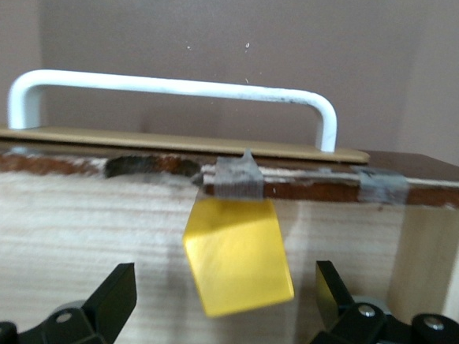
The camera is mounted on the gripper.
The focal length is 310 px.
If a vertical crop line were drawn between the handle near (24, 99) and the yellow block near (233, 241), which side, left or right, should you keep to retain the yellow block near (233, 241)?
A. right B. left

A

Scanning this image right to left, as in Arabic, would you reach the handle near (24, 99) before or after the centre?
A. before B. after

B

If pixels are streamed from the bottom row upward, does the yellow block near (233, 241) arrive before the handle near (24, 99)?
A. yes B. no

A

